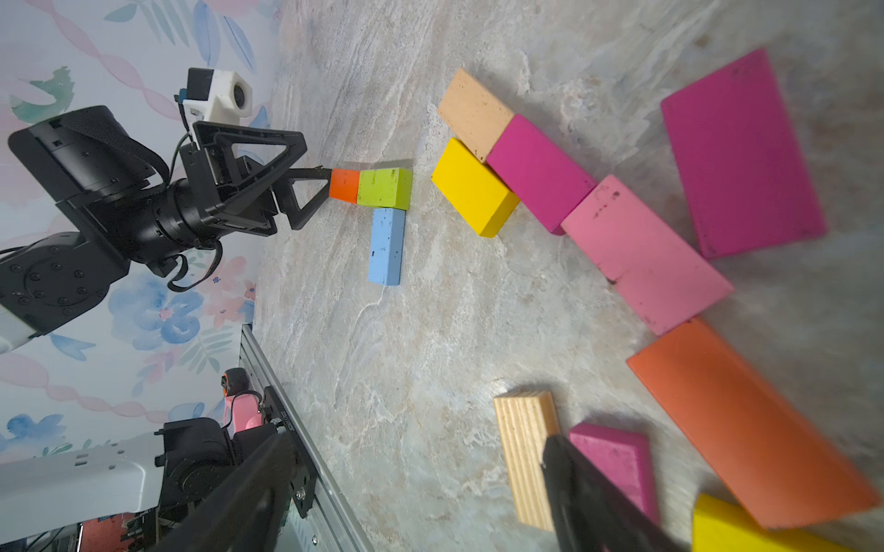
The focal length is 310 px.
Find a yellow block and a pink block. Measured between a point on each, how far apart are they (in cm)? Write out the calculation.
Yellow block: pixel (480, 196), depth ≈ 18.9 cm
Pink block: pixel (753, 202), depth ≈ 10.3 cm
Difference across the image ≈ 7.9 cm
Depth difference = 18.9 - 10.3 = 8.6 cm
Total distance = √(difference across the image² + depth difference²) = √(7.9² + 8.6²) = 11.7 cm
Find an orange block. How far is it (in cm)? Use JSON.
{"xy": [695, 376], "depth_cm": 11.3}
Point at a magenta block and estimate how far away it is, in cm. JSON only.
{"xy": [538, 171], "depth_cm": 16.2}
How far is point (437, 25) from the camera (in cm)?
23.9
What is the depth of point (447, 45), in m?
0.231
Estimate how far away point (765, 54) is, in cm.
10.3
